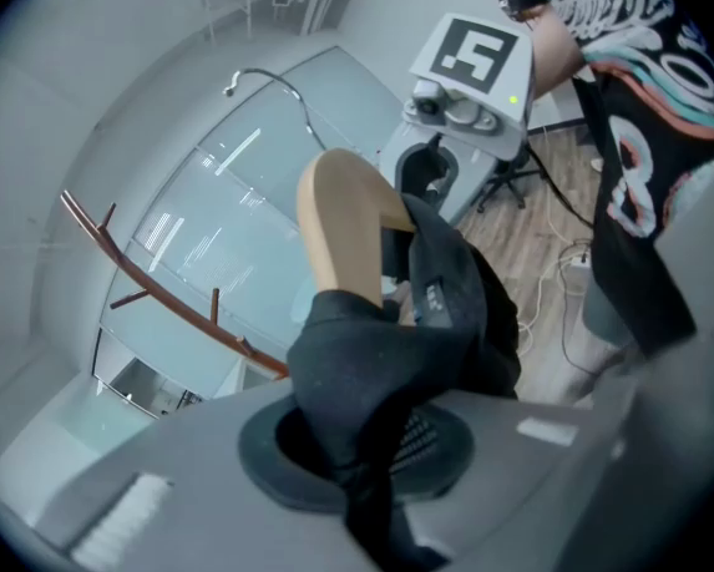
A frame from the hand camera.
Work out how far the spot at pixel (292, 242) is from the camera's viewpoint. Round it. Write numbers in words.
=> One hundred seventy-six centimetres.
Depth reading at the spot at pixel (349, 141)? Round it. Write numbers in words.
=> One hundred seventy-three centimetres.
How far is the spot at pixel (469, 218) from where the picture was taken? Round it. Write numbers in words.
=> One hundred fifty-eight centimetres.
Is the distance from the camera to the spot at pixel (507, 272) smaller than the distance from the camera to the spot at pixel (487, 166)? Return a boolean.
=> False
